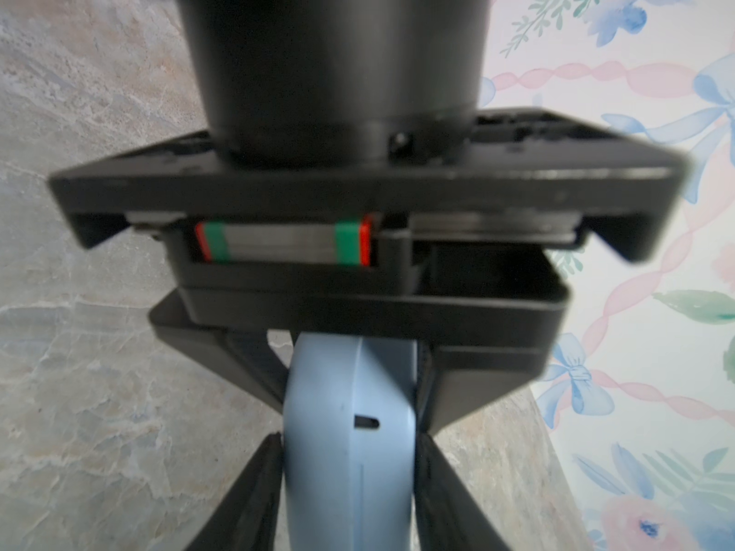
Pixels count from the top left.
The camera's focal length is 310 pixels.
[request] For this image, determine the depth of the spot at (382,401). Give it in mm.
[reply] 83 mm.
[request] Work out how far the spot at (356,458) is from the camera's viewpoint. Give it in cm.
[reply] It's 8.2 cm away.
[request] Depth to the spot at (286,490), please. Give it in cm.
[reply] It's about 9.1 cm away.
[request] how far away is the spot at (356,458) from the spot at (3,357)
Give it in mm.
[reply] That's roughly 159 mm.
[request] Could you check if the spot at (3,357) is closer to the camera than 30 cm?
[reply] Yes.
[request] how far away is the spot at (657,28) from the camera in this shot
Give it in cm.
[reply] Maybe 47.0 cm.
